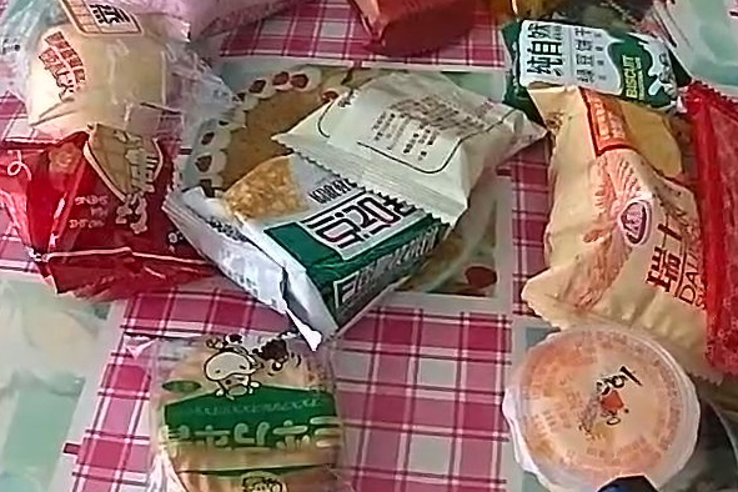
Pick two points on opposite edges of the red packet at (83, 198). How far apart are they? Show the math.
Physical size ≈ 5.0 cm
Edge pixels: (79, 132), (90, 298)
Size in pixels = √((90 − 79)² + (298 − 132)²) = 166 px
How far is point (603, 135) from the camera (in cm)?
22.1
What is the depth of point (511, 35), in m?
0.291
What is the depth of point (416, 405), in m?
0.216
